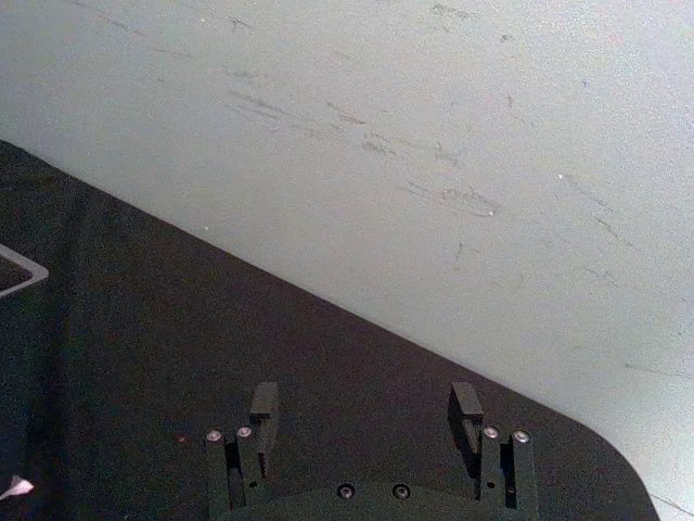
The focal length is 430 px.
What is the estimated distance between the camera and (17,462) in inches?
8.76

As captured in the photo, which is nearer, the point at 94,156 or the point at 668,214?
the point at 668,214

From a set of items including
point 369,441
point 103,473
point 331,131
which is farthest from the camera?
point 331,131

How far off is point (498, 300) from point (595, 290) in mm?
84

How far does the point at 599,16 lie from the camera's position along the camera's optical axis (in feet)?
1.015

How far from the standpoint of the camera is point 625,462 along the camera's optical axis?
393 mm

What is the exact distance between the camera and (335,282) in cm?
45.1

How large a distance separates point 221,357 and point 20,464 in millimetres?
135

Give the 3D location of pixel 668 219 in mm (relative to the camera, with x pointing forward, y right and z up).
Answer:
(345, 264, 33)

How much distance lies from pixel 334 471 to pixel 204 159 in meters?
0.323

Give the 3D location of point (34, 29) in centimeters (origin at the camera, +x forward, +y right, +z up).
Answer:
(44.1, -32.3, 24.0)

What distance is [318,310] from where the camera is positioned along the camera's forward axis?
427 mm

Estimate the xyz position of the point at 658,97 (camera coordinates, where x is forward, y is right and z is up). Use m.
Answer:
(0.317, 0.235, 0.122)

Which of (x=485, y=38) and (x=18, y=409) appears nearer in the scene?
(x=18, y=409)

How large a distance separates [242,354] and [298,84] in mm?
244

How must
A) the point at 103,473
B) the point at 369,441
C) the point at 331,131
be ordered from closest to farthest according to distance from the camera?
the point at 103,473, the point at 369,441, the point at 331,131

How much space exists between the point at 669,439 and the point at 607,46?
0.368 m

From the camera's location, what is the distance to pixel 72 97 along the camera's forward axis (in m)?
0.457

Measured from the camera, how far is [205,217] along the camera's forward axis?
0.466m

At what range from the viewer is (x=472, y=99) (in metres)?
0.353

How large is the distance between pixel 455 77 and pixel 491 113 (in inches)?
1.65

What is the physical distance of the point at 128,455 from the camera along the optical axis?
244 millimetres

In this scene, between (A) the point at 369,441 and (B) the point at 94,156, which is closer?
(A) the point at 369,441
